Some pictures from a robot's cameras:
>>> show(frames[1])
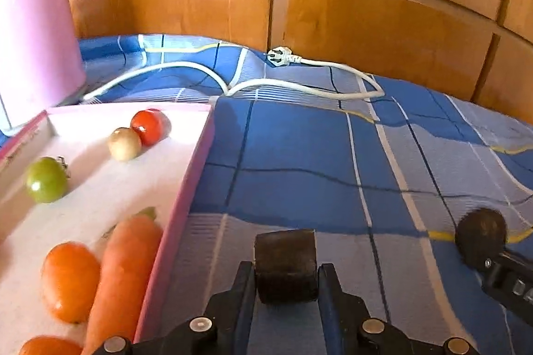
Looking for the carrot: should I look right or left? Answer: left
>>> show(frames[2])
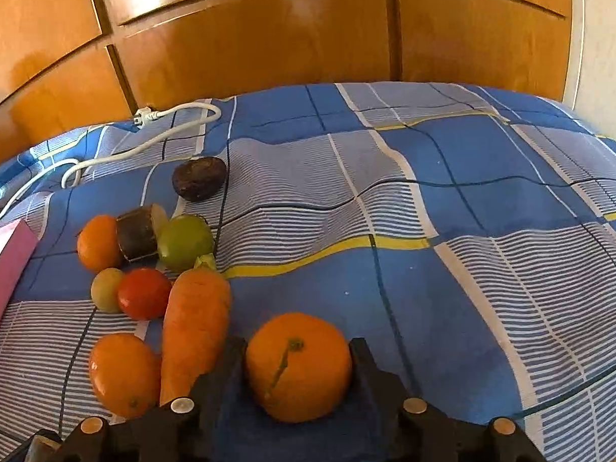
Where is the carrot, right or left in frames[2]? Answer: left
